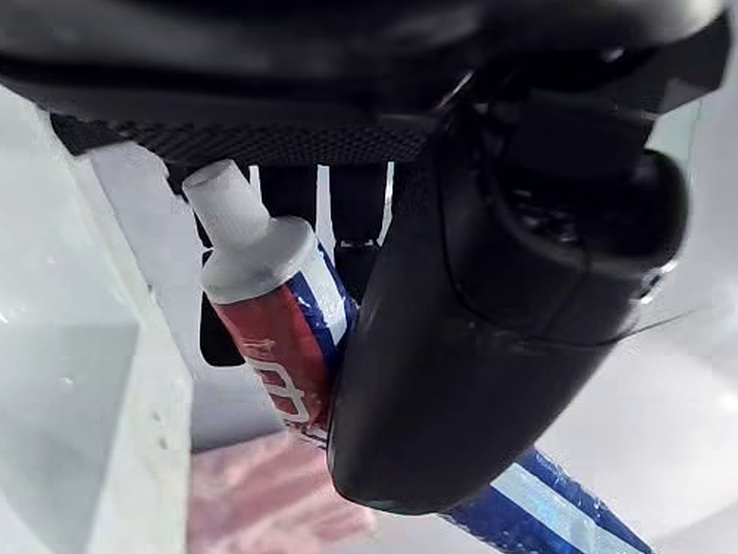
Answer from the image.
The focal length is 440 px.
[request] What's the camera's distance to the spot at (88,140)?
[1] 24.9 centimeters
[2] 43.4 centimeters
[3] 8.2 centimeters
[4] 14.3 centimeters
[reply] [2] 43.4 centimeters
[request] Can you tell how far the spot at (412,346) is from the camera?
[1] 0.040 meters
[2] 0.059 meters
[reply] [2] 0.059 meters
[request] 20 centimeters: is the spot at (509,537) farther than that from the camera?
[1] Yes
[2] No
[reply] [2] No
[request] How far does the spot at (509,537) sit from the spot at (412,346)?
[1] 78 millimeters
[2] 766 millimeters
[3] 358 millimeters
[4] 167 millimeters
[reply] [1] 78 millimeters
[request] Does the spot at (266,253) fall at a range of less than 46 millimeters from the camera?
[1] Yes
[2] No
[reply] [2] No
